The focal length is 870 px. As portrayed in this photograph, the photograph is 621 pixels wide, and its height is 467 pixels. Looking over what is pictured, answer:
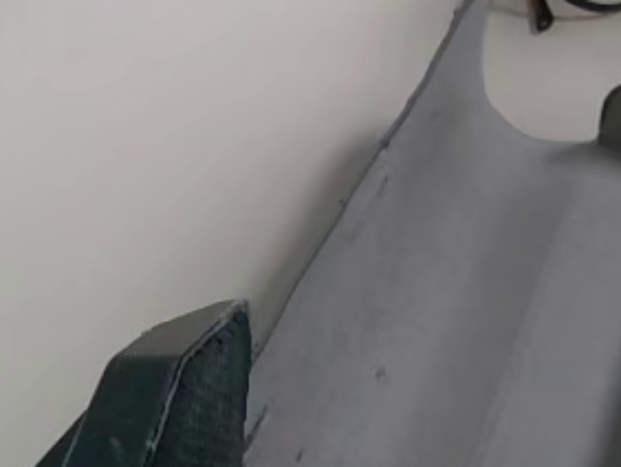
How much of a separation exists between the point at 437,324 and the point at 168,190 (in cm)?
8.2

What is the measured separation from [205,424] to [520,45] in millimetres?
199

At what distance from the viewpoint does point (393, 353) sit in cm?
18.6

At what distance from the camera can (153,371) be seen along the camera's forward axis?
0.079 meters

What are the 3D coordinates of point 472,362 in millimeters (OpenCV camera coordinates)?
(34, 27, 182)

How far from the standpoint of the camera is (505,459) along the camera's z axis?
166mm

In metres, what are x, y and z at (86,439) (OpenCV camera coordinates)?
(-0.018, 0.017, 0.072)

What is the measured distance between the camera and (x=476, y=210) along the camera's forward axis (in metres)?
0.210

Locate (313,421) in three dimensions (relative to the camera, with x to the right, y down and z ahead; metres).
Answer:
(0.001, 0.038, 0.177)

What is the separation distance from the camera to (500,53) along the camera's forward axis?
0.828 ft

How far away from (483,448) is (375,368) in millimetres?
29

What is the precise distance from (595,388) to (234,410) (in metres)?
0.101

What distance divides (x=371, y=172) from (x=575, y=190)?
0.180 ft

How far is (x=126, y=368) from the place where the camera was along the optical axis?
8.0cm

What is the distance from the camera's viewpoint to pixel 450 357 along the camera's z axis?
183 millimetres

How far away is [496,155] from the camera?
22.2 centimetres

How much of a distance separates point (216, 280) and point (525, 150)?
8.5 cm

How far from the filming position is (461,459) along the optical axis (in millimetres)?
167
